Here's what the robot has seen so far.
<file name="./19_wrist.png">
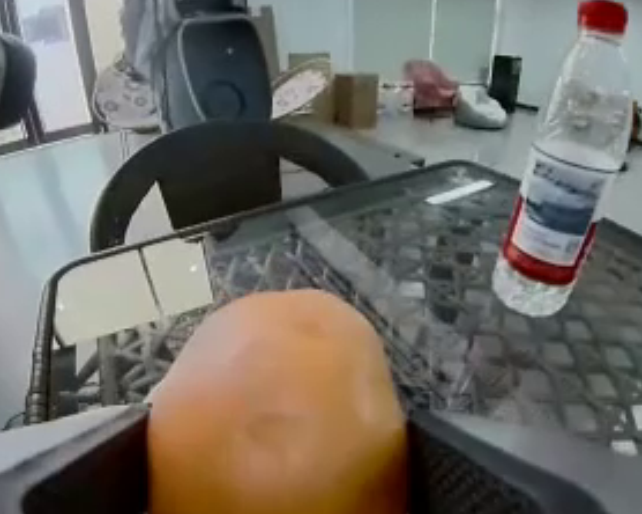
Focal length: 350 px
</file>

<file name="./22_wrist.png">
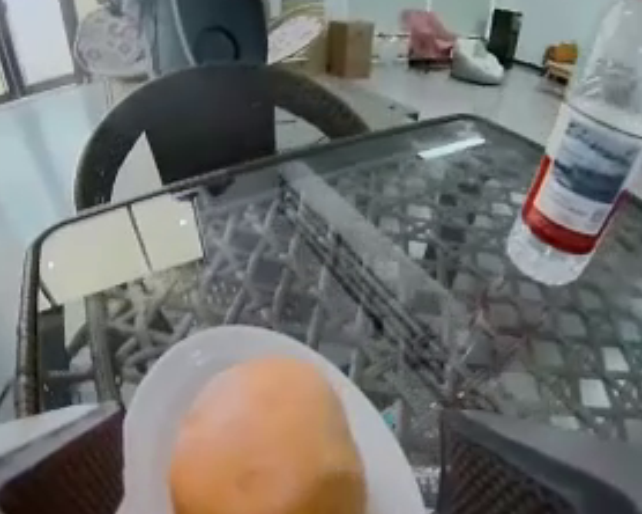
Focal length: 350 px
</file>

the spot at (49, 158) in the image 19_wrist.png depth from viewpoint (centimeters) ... 281.3
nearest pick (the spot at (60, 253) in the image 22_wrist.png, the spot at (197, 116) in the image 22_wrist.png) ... spot at (60, 253) in the image 22_wrist.png
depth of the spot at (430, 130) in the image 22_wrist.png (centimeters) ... 42.2
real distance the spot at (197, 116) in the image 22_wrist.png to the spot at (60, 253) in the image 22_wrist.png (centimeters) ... 46.6
